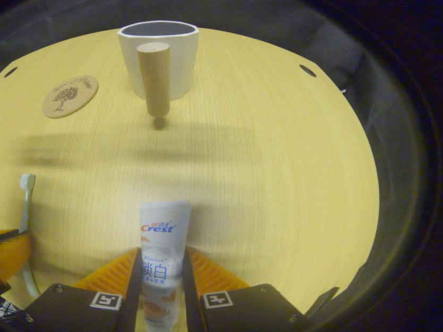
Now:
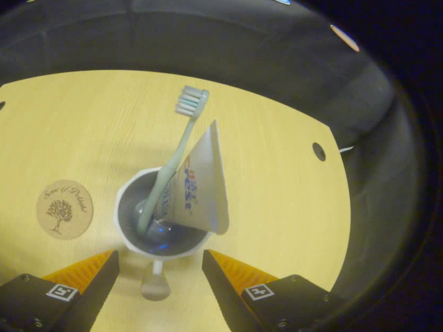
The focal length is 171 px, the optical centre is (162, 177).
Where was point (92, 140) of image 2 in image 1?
[100, 55]
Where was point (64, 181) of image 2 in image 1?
[74, 77]
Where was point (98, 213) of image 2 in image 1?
[103, 88]
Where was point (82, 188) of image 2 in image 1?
[89, 77]
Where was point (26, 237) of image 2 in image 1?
[25, 131]
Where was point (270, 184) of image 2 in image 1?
[262, 72]
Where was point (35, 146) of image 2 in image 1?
[49, 70]
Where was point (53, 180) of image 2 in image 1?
[63, 81]
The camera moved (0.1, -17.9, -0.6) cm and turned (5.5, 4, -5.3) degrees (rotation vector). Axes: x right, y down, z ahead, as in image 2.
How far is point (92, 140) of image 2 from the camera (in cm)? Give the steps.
Same point in image 1: (100, 55)
Lens distortion: too large to triangulate
Depth ≈ 24.0 cm
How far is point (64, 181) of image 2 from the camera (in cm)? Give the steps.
Same point in image 1: (74, 77)
Lens distortion: too large to triangulate
Depth ≈ 21.2 cm
